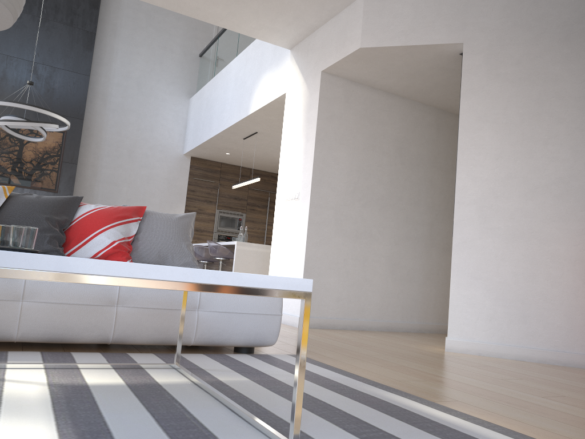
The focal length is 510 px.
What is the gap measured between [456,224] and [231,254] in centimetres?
326

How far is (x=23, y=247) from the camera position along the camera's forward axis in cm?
158

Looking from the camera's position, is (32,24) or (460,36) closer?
(460,36)

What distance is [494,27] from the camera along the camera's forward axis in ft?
13.5

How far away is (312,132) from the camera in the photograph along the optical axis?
16.4 feet

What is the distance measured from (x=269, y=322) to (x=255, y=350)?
0.28m

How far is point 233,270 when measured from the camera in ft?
20.8

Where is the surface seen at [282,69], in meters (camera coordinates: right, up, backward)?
(-0.12, 1.73, -5.84)

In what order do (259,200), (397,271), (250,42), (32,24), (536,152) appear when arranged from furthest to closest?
(259,200), (32,24), (250,42), (397,271), (536,152)

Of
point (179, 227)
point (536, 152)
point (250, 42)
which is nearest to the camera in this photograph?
point (179, 227)

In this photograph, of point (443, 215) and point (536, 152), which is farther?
point (443, 215)

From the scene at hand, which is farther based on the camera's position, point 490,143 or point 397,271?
point 397,271

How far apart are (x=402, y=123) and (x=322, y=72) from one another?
1.08 meters

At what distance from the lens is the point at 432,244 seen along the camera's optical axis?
5.57 m

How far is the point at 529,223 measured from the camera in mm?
3848

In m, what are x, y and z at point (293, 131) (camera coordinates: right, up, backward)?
(0.02, 0.93, -5.36)

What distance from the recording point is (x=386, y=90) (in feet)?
17.5

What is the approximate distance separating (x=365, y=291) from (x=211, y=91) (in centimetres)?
467

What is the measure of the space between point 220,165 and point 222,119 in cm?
212

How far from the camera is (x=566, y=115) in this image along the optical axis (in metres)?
3.88

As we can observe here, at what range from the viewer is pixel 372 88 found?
530 cm

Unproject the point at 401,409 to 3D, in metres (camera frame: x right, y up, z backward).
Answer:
(0.39, -0.68, -1.82)

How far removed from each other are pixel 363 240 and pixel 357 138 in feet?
3.43
